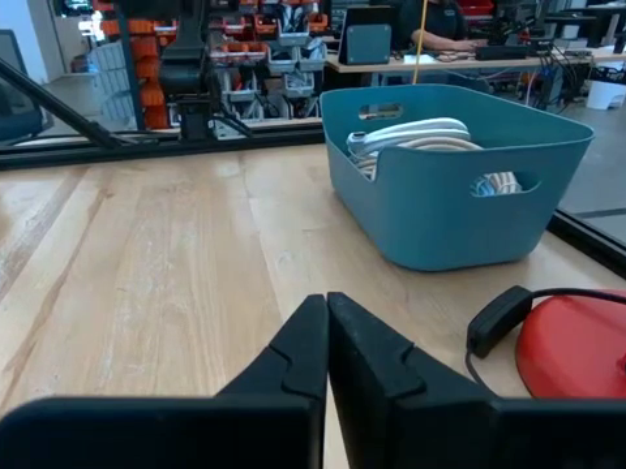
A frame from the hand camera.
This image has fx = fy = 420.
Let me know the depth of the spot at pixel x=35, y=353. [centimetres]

I'd estimate 28.9 cm.

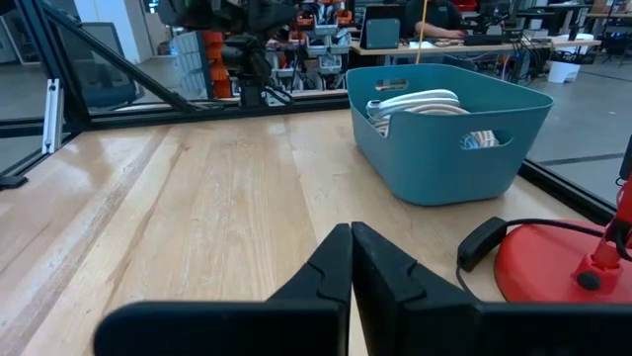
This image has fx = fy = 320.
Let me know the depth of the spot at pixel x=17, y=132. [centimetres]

I'd estimate 66.2 cm.

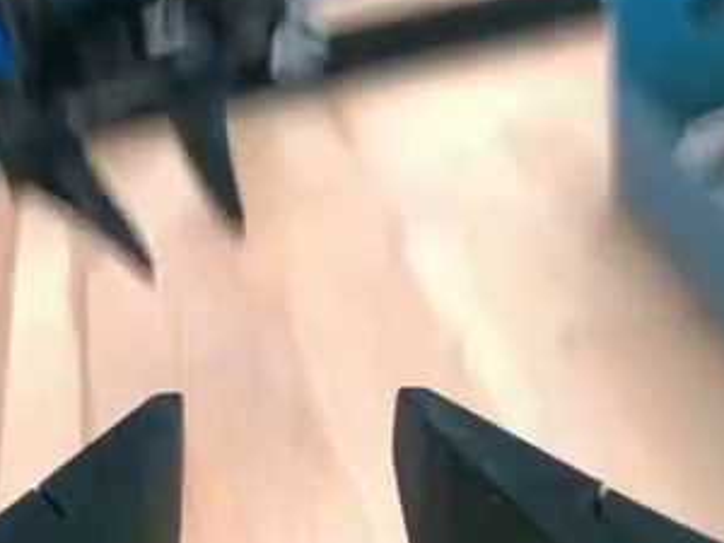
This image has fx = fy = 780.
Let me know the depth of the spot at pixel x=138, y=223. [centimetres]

I'd estimate 51.8 cm.

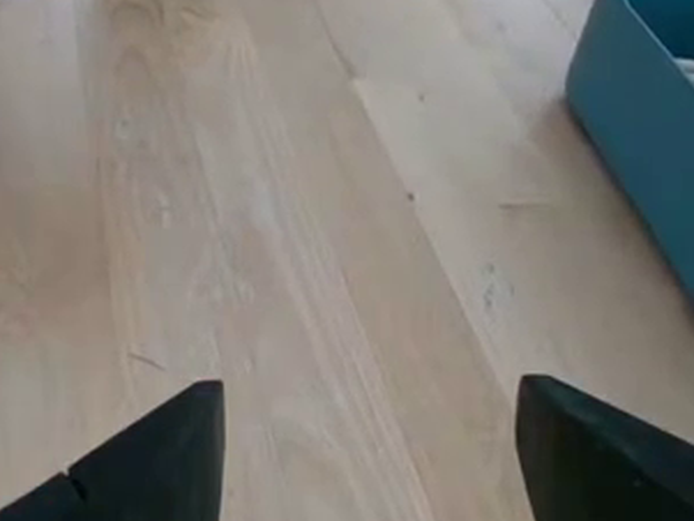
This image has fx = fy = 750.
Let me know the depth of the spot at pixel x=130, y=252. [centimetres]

I'd estimate 28.8 cm.

